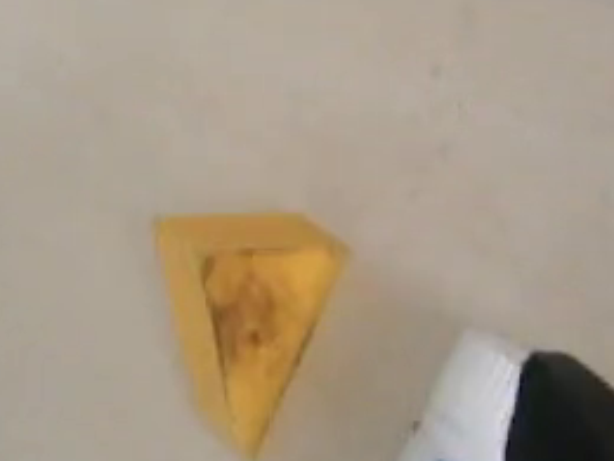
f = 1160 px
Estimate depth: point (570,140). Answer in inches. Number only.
11.7
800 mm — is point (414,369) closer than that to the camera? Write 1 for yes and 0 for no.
1
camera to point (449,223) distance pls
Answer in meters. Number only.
0.319
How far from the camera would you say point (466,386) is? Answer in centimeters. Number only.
25.6
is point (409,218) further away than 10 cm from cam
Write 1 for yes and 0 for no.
1
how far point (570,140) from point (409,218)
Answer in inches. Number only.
2.1
